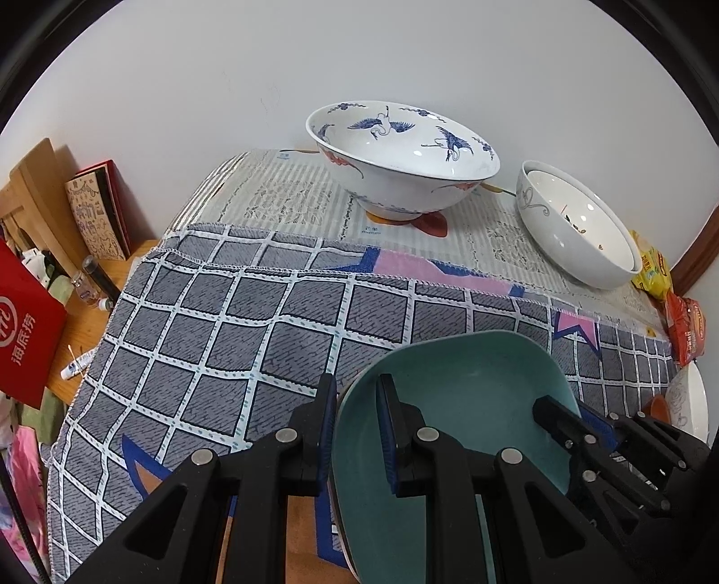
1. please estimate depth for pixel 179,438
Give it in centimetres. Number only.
11.6
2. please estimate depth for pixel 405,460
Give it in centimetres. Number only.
7.2
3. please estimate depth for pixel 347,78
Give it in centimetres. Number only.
23.6
